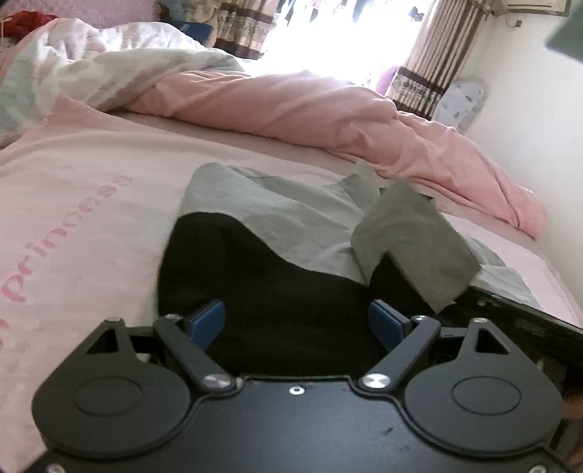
Operator: Using depth, how far is pixel (x=203, y=122) from pixel (x=433, y=189) (cm)? No need to be exact. Tell me briefly.
Robot: Best guess: 57 cm.
Operator: Camera-to-pixel (x=203, y=122) range (cm)? No need to be exact. Tell me briefly.
Robot: Pixel (x=203, y=122) sits about 47 cm away.
Operator: Pixel (x=133, y=34) closer than pixel (x=103, y=195)? Yes or no?
Robot: No
Operator: is pixel (x=433, y=189) behind pixel (x=504, y=146) depth-wise
Yes or no?
Robot: No
Operator: How far are pixel (x=103, y=195) and pixel (x=241, y=130) from each other (cm)? No need to be exact. Tell me briefly.
Robot: Around 33 cm.
Operator: Between pixel (x=504, y=146) and pixel (x=208, y=253), what's the distance (cm)? No need to be exact. Tell me briefly.
Robot: About 229 cm, straight-line.
Operator: Looking at this photo, is pixel (x=208, y=253) or pixel (x=241, y=130) farther from where the picture was taken? Tell me briefly.
Robot: Farther: pixel (x=241, y=130)
